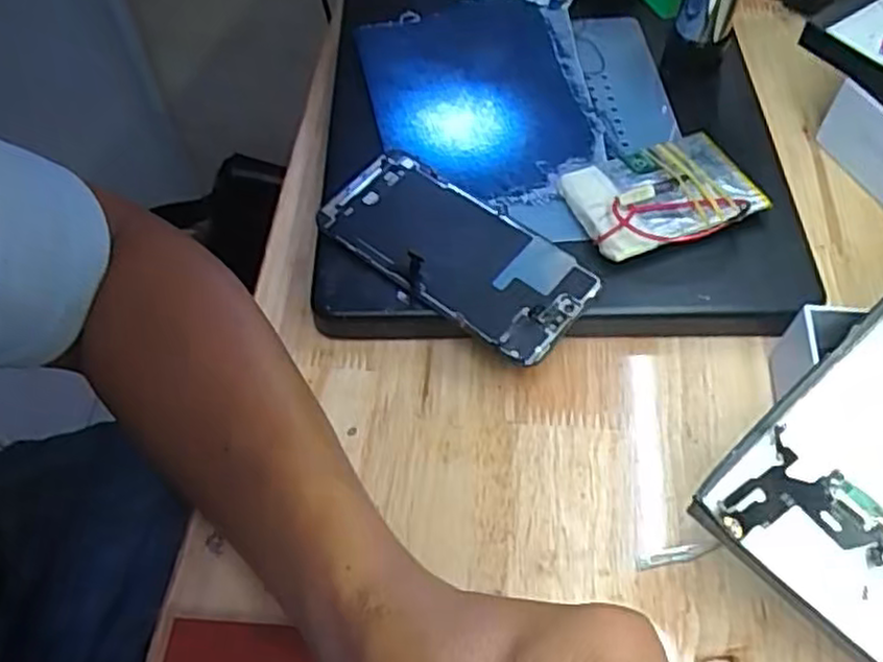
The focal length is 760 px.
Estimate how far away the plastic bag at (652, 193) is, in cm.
40.1
